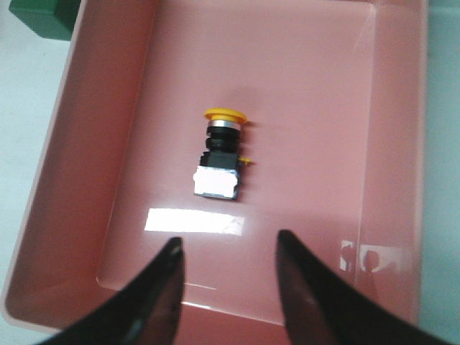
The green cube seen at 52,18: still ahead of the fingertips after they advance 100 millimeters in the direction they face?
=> yes
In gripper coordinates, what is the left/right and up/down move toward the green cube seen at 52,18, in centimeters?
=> left: 16.7 centimeters and up: 8.1 centimeters
